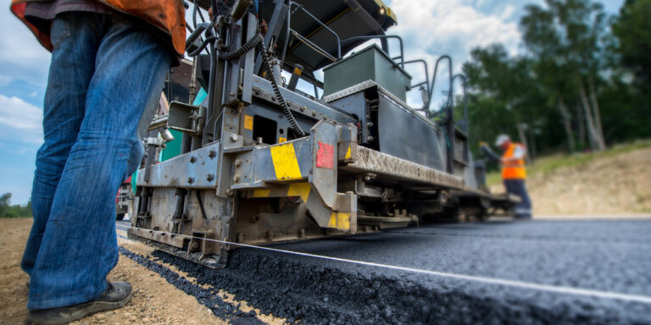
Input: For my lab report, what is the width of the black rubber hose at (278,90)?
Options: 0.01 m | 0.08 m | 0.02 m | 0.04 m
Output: 0.04 m
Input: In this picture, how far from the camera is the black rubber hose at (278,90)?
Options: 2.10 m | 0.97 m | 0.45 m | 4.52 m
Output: 2.10 m
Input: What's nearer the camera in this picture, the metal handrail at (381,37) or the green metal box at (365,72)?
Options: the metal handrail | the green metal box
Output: the green metal box
